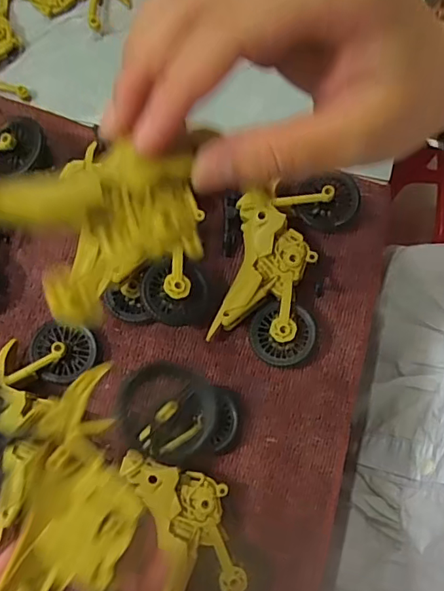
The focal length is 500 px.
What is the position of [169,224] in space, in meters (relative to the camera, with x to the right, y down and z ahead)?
(-0.016, -0.021, 0.161)

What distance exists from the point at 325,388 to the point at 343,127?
0.507 ft

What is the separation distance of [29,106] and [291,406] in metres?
0.26

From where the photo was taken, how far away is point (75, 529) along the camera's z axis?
0.17m

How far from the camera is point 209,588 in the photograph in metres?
0.25

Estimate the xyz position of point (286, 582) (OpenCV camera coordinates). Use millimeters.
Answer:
(34, 151, 246)

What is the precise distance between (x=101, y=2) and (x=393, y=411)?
35.0 cm

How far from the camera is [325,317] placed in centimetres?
29.4

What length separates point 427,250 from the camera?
452mm

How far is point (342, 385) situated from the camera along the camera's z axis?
0.28 meters

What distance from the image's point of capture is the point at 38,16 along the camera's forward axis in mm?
368

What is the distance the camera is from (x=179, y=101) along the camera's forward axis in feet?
0.52

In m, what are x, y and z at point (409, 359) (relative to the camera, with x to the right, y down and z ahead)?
(0.141, 0.048, 0.369)

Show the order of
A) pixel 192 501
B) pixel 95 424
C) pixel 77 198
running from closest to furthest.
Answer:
pixel 77 198, pixel 95 424, pixel 192 501

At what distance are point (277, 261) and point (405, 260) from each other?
0.19 metres

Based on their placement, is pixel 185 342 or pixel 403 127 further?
pixel 185 342

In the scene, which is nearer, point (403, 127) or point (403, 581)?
point (403, 127)

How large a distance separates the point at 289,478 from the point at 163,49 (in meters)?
0.21

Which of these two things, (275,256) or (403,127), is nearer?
(403,127)

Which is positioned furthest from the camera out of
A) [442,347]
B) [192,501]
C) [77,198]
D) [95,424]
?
[442,347]

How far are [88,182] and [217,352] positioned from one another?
154mm

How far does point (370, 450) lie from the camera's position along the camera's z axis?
36.3cm

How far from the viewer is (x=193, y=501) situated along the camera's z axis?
0.25m
